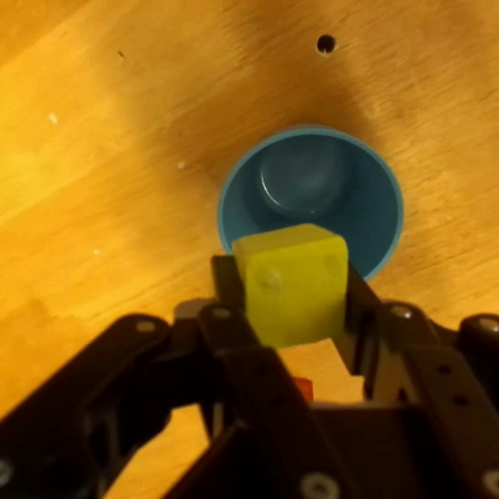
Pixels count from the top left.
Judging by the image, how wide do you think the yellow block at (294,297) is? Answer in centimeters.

2.9 cm.

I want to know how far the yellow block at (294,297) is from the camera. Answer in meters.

0.144 m.

